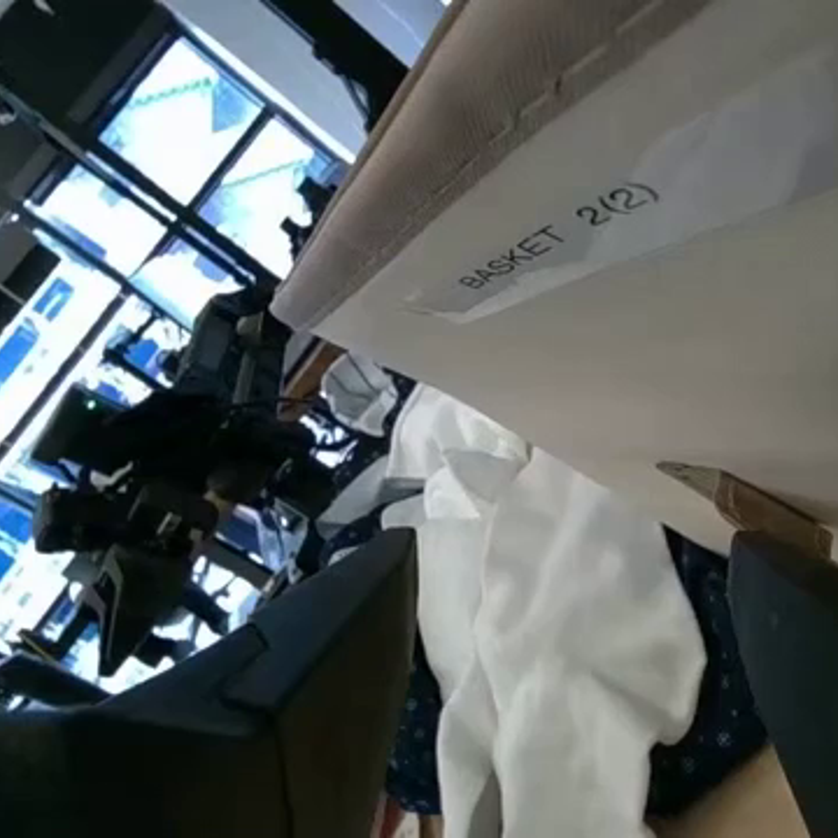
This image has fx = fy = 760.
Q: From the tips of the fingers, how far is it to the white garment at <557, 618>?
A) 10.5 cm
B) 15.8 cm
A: B
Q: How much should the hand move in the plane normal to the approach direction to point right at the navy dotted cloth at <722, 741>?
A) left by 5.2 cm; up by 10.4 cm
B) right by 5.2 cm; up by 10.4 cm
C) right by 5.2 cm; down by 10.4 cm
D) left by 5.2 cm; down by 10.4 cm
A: C
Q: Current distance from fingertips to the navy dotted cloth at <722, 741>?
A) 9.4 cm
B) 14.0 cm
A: B
